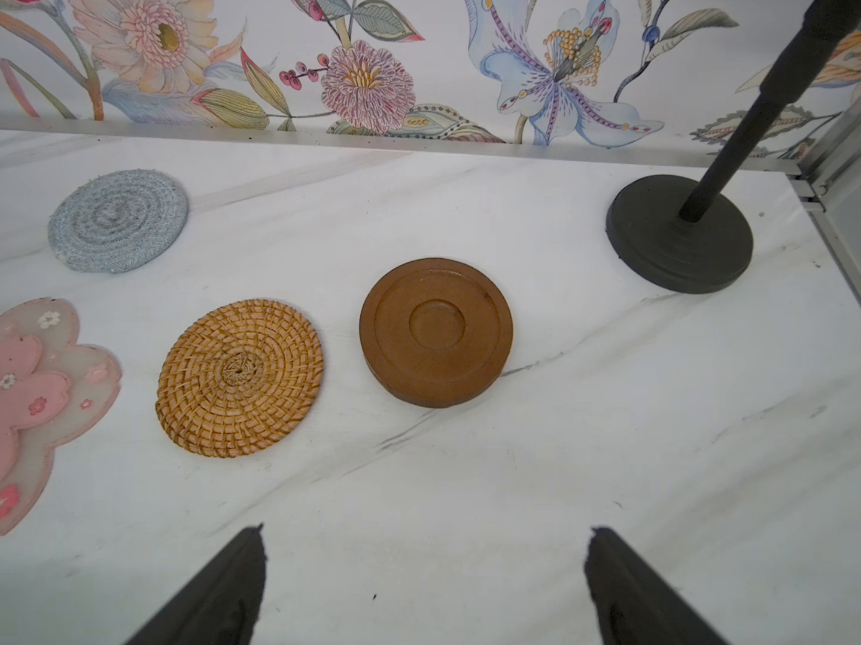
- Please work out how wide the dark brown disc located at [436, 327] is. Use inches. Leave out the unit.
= 4.3
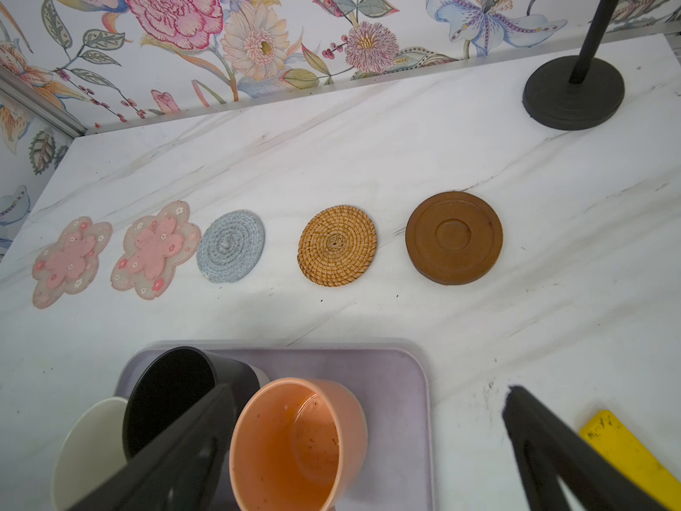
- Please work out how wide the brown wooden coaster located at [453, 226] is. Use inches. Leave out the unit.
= 4.3
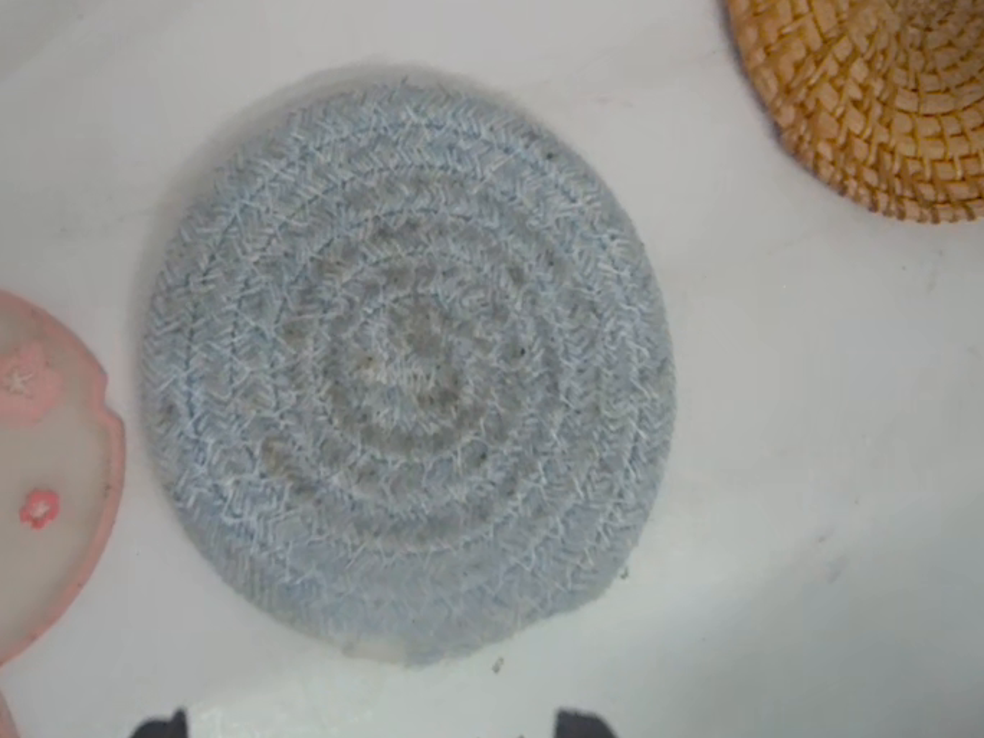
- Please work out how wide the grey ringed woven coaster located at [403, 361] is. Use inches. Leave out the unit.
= 4.1
